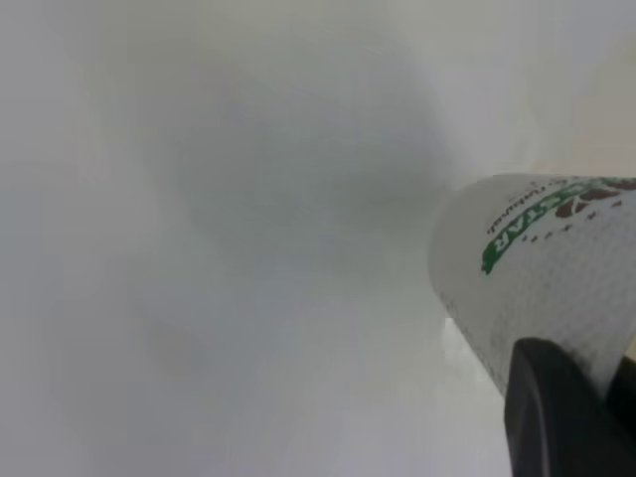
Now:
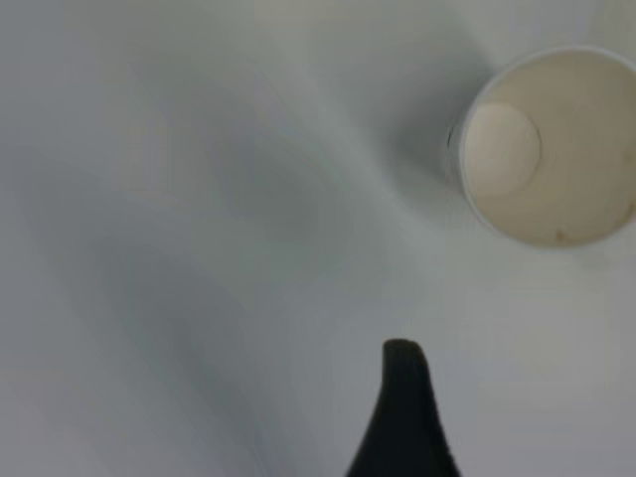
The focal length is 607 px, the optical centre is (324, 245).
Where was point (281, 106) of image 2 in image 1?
[193, 165]
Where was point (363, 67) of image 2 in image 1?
[297, 129]
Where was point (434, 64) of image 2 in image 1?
[384, 137]
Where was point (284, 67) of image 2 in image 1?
[201, 118]
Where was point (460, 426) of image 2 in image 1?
out of view
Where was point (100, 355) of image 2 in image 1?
out of view
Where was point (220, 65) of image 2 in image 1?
[120, 106]
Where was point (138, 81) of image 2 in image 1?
[15, 114]
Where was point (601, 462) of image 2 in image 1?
out of view
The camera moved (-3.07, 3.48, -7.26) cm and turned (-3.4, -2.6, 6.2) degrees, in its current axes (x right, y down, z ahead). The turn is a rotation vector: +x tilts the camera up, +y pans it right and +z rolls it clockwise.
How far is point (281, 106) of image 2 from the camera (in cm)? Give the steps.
Match in image 1: (193, 165)
Lens distortion: small
Without the rotation = (193, 165) rotated by (3.4, 2.6, -6.2) degrees = (211, 142)
Disparity in x = 211 − 281 = -70 px
Pixels from centre = 211 − 324 = -113 px
Depth = (focal length × move right − pixels from centre × move ahead) / disparity = (607 × (-3.07) − (-113) × (-7.26)) / (-70) = (-1863.49 − 820.38) / (-70) = -2683.87 / (-70) = 38.3 cm
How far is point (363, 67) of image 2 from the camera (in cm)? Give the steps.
Match in image 1: (297, 129)
Lens distortion: small
Without the rotation = (297, 129) rotated by (3.4, 2.6, -6.2) degrees = (310, 94)
Disparity in x = 310 − 363 = -53 px
Pixels from centre = 310 − 324 = -14 px
Depth = (focal length × move right − pixels from centre × move ahead) / disparity = (607 × (-3.07) − (-14) × (-7.26)) / (-53) = (-1863.49 − 101.64) / (-53) = -1965.13 / (-53) = 37.1 cm
